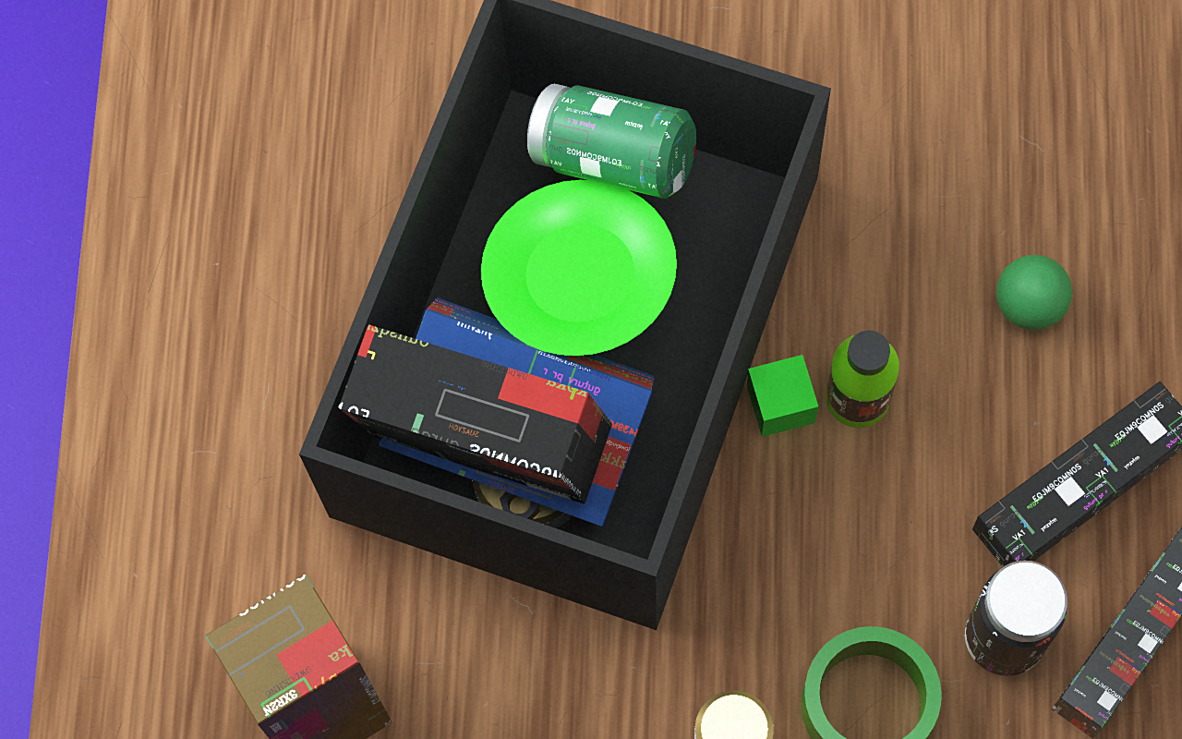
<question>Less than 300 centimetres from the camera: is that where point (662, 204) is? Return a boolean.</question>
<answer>true</answer>
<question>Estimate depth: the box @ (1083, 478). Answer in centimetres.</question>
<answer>around 190 centimetres</answer>
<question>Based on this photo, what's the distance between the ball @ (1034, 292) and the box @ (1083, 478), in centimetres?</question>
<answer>around 14 centimetres</answer>
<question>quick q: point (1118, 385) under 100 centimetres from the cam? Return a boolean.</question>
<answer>false</answer>
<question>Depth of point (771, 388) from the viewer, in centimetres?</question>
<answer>around 193 centimetres</answer>
